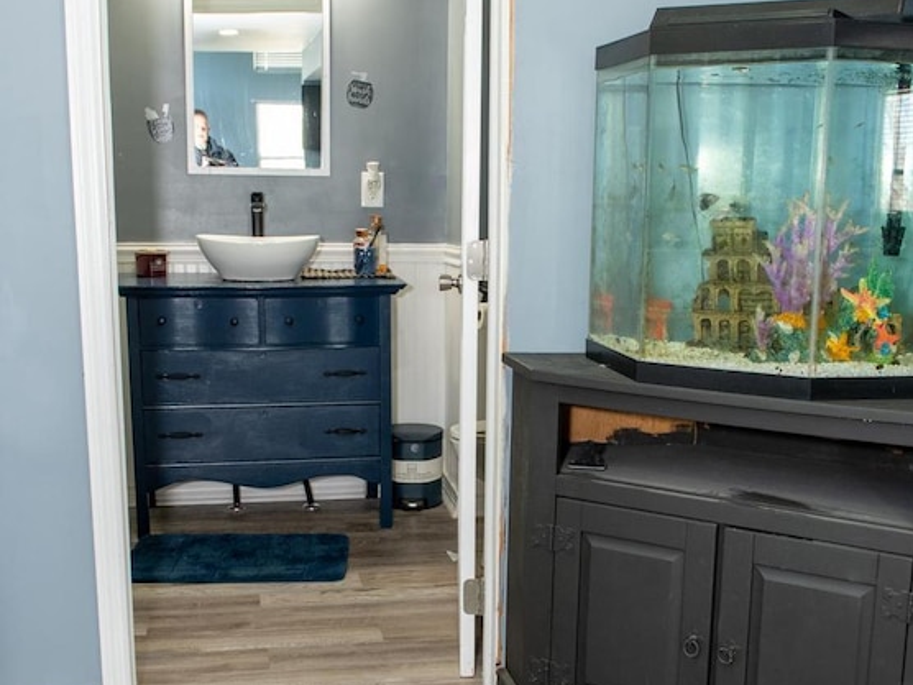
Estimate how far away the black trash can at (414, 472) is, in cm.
487.9
